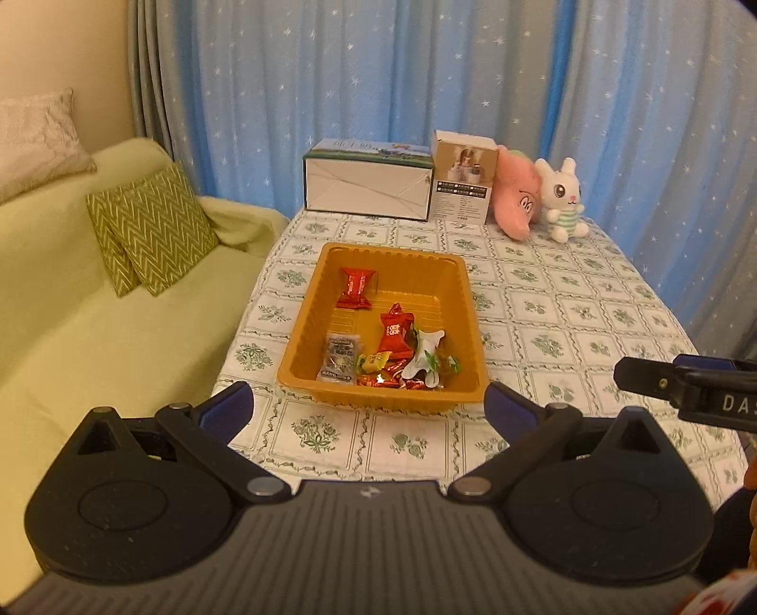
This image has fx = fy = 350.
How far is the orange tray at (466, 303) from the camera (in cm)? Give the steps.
Physical size ~ 21.5 cm
Opposite edges: (295, 319), (480, 337)
Size in the image = sqrt((480 - 295)**2 + (337 - 319)**2) = 186 px
Distance from the camera = focal length * physical size / size in the image = 350 * 21.5 / 186 = 40.5 cm
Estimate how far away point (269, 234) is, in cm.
118.2
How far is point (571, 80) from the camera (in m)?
0.667
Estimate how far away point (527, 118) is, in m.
0.762
